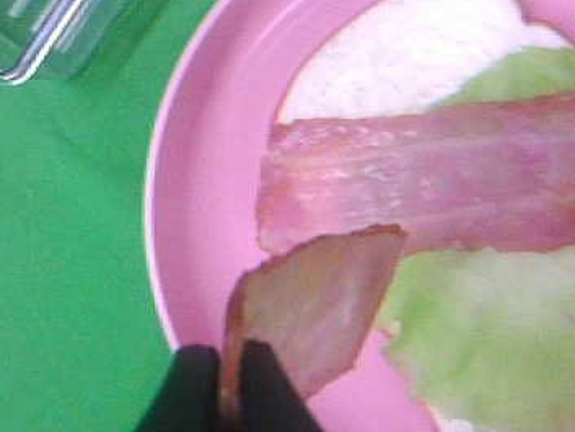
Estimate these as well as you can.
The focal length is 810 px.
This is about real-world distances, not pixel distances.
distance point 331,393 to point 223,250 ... 59 mm.
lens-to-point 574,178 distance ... 240 mm.
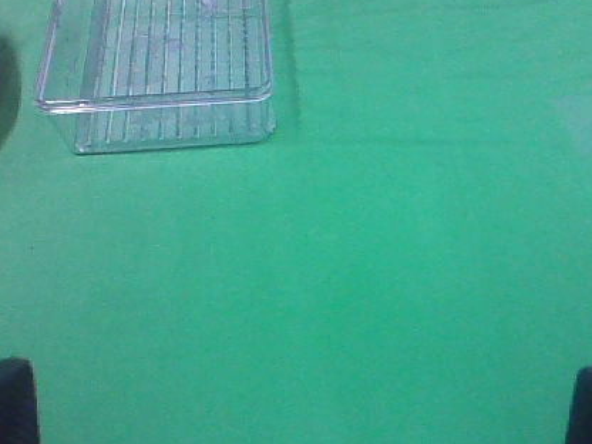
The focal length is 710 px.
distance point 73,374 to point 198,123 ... 158 mm.
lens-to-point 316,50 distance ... 477 mm.
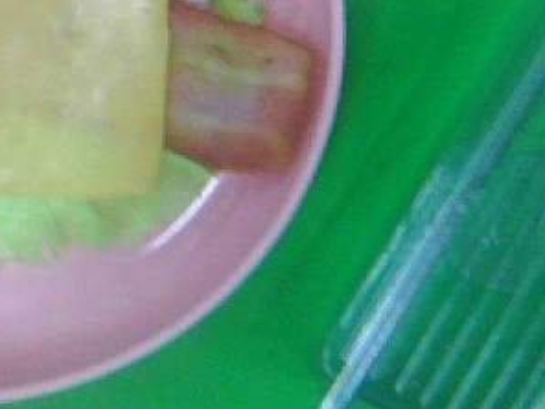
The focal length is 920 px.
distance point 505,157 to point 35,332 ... 164 mm.
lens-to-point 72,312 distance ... 287 mm.
